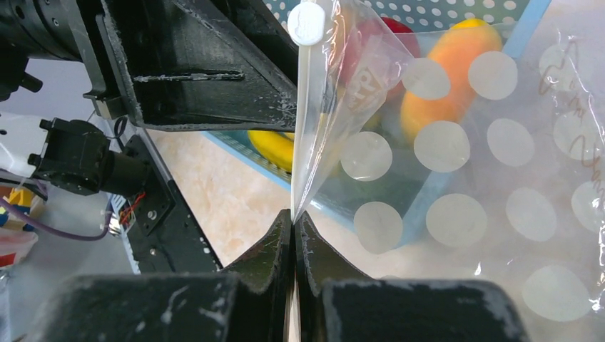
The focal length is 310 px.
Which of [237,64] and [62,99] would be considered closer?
[237,64]

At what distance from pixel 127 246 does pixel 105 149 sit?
155 mm

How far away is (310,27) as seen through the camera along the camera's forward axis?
120mm

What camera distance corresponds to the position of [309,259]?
0.283 ft

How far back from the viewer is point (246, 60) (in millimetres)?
125

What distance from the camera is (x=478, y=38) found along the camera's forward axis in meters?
0.233

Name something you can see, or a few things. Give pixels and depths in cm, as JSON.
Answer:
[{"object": "white slider", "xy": [307, 21], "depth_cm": 12.0}]

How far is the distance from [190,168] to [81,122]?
0.493 ft

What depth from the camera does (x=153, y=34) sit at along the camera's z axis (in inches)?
5.33

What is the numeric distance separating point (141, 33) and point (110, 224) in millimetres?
480

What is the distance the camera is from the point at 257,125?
13.8 cm

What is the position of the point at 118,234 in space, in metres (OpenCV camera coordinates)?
(-0.300, 0.100, 0.497)

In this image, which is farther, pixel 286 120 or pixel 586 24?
pixel 586 24

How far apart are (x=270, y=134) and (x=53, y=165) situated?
269 millimetres

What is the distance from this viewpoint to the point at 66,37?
153mm

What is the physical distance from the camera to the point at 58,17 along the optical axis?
0.146 metres

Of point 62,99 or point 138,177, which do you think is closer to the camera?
point 138,177

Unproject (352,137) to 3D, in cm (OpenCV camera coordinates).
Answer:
(3.6, -2.6, 22.5)
